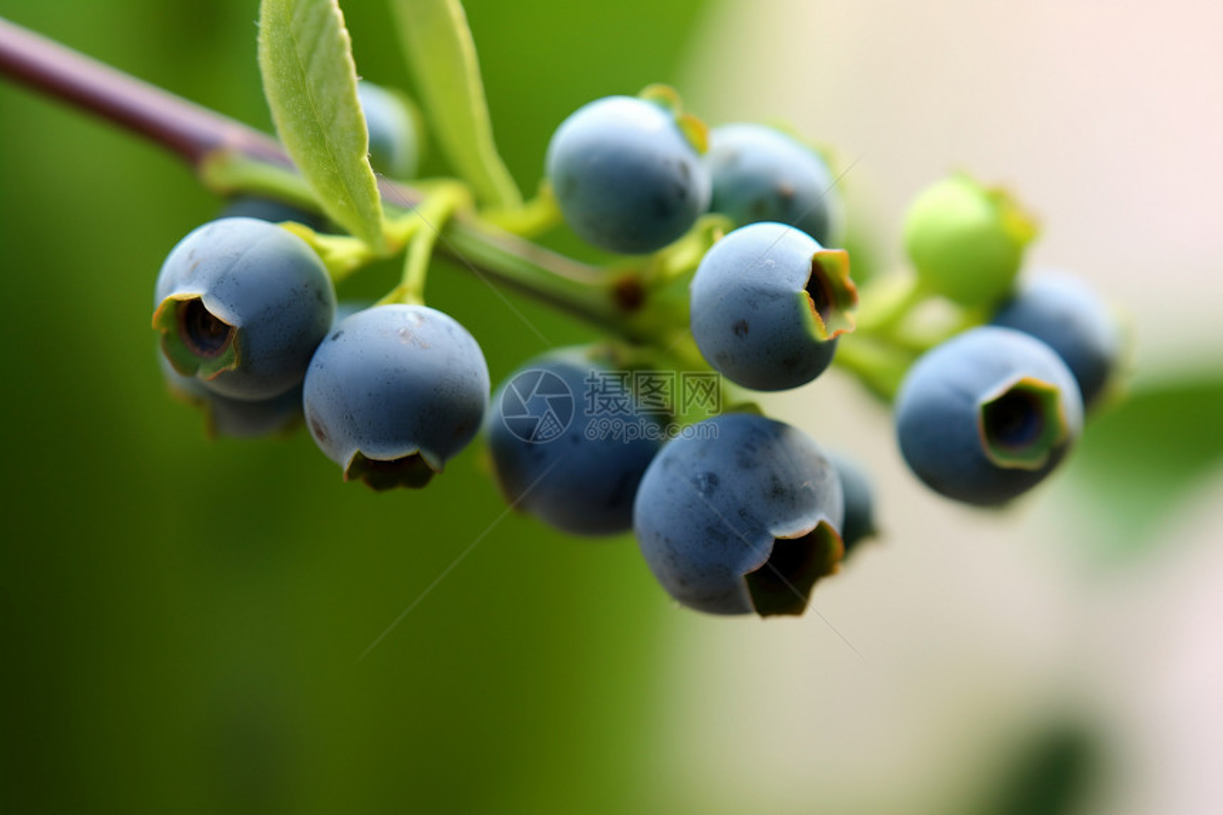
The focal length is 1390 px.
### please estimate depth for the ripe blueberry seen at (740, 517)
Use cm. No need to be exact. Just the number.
9

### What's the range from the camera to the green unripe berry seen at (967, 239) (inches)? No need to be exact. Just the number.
4

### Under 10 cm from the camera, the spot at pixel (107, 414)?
no

